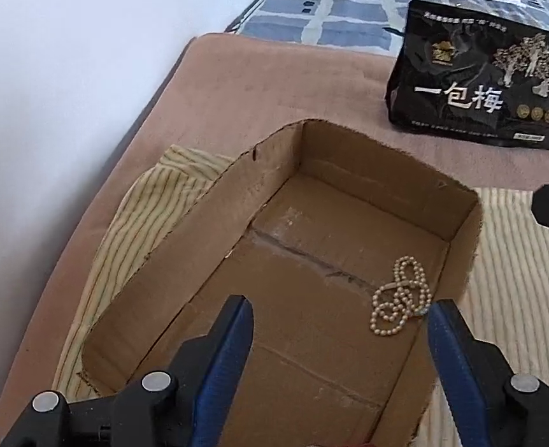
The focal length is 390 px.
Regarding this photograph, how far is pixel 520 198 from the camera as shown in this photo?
13.72 inches

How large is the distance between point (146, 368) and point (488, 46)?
44.7 cm

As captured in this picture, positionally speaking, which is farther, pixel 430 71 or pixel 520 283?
pixel 430 71

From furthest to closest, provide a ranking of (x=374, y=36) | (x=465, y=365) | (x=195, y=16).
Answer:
1. (x=374, y=36)
2. (x=195, y=16)
3. (x=465, y=365)

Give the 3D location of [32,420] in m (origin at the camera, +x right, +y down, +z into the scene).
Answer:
(-0.055, 0.043, 0.066)

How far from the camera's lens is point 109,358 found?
21.7cm

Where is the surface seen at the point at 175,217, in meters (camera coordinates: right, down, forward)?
(-0.086, -0.005, 0.333)

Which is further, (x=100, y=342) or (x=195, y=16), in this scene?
(x=195, y=16)

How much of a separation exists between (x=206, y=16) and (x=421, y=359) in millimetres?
583

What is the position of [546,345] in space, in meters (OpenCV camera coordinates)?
(0.211, 0.101, 0.247)

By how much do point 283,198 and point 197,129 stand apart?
149 mm

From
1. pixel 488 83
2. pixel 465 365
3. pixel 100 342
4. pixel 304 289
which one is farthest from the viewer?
pixel 488 83

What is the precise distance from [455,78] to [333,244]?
24.1 cm

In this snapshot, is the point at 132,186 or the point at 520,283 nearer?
the point at 520,283

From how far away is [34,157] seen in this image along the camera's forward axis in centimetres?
28.5

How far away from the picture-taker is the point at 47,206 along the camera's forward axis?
1.031 ft

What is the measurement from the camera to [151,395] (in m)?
0.075

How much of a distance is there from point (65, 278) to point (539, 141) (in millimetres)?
536

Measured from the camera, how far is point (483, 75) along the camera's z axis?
1.222ft

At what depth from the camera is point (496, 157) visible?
39.9 centimetres

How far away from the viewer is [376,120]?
1.429ft

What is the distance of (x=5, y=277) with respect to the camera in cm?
26.6

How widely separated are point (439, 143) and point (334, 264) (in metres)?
0.218
